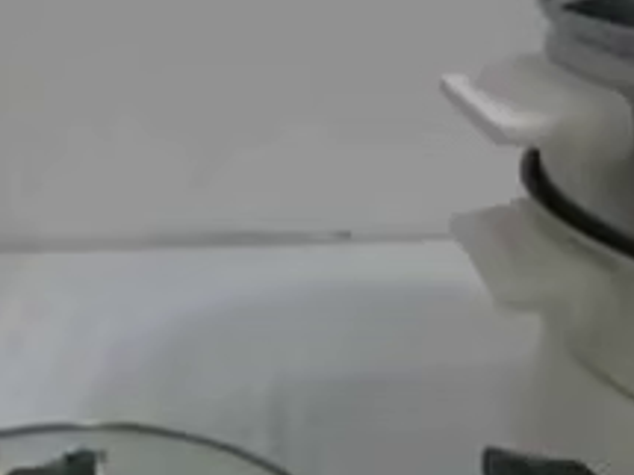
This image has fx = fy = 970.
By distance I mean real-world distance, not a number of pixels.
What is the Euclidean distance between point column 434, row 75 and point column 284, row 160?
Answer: 124 millimetres
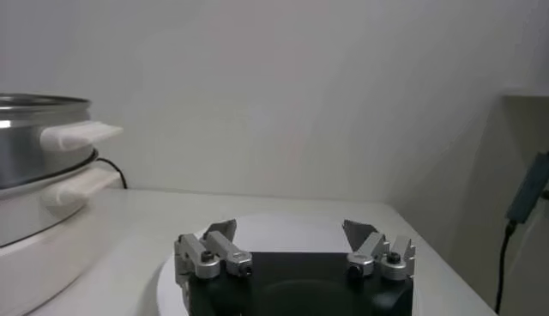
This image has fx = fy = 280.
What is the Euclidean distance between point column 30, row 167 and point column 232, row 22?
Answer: 449 millimetres
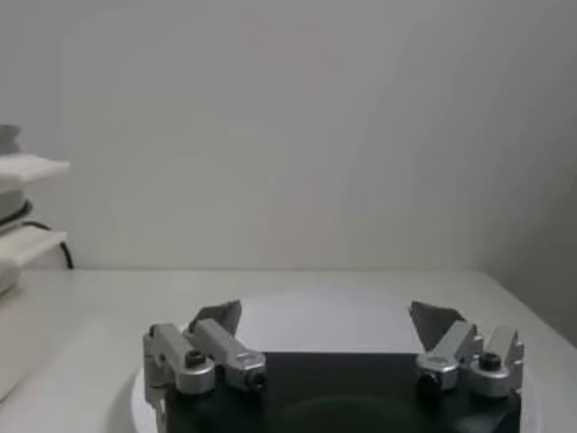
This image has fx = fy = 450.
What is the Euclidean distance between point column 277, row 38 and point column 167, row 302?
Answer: 381 millimetres
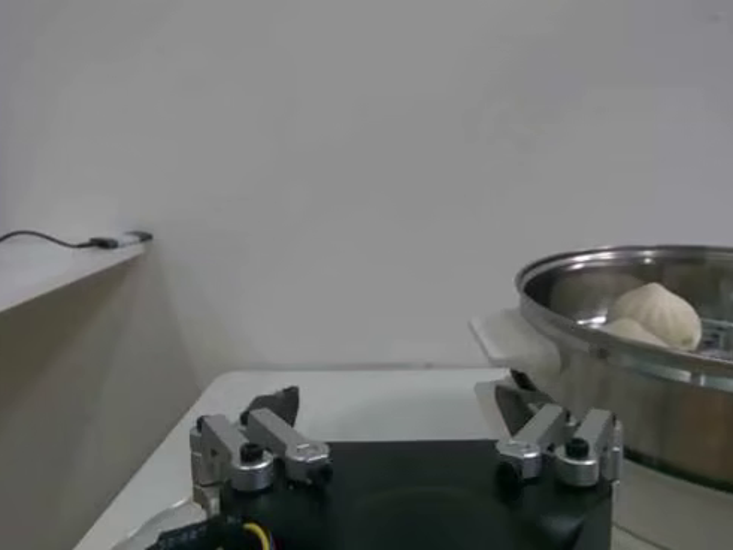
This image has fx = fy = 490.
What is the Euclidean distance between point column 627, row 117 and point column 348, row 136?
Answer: 365 millimetres
